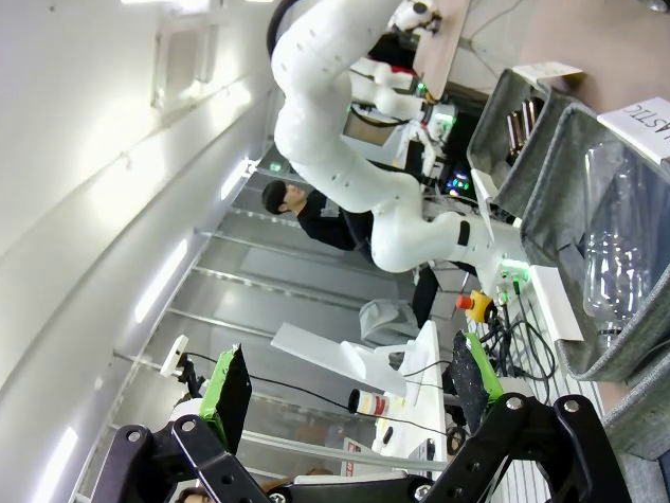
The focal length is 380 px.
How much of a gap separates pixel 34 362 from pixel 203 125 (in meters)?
2.44

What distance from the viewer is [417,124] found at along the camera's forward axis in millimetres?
1718

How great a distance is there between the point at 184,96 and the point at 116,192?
1.04 meters

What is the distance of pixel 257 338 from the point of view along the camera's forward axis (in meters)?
3.05

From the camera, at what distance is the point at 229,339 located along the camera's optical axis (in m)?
2.95

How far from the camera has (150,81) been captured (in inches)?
89.49

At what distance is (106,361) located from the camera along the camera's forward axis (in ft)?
7.89

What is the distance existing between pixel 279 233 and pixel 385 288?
1.29m

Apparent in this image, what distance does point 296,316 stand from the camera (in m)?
3.35

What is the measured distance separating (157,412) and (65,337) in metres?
0.83

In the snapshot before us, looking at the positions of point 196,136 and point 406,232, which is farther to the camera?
point 196,136

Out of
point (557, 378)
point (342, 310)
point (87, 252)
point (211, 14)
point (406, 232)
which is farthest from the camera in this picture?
point (342, 310)

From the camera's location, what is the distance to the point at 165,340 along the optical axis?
275.1 cm

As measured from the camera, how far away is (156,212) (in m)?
2.85

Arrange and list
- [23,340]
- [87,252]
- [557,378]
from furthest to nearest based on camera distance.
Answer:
[87,252] → [23,340] → [557,378]

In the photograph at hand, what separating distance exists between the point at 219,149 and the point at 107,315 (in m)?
2.11

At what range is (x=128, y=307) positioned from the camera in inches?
104.31

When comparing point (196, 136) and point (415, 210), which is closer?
point (415, 210)

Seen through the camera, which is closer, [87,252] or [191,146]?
[87,252]

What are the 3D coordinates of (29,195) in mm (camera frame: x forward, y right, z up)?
(1469, -1525, 288)

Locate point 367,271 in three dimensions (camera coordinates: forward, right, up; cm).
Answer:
(402.4, 34.5, -21.1)

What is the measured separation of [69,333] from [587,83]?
2666 millimetres

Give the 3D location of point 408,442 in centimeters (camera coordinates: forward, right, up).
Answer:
(103.6, 21.7, -56.8)
